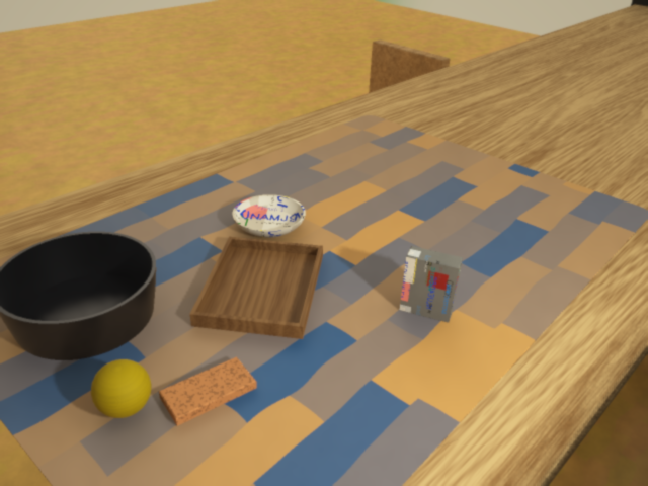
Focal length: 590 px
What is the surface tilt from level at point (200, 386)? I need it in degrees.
0

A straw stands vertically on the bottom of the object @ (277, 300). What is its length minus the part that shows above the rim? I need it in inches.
0.4

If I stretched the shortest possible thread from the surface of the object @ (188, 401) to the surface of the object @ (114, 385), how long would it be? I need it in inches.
0.3

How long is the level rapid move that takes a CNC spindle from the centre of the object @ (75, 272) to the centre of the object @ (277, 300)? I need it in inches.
6.0

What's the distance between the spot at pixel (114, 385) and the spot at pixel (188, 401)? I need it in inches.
2.1

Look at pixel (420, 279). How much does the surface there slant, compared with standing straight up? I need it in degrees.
0

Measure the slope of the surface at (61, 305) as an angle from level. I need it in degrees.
0

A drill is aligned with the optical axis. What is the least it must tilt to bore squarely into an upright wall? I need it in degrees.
33

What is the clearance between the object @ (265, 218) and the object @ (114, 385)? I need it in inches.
8.2

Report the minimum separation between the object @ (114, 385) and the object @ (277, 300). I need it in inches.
2.9

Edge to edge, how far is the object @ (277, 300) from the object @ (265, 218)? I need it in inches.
0.4

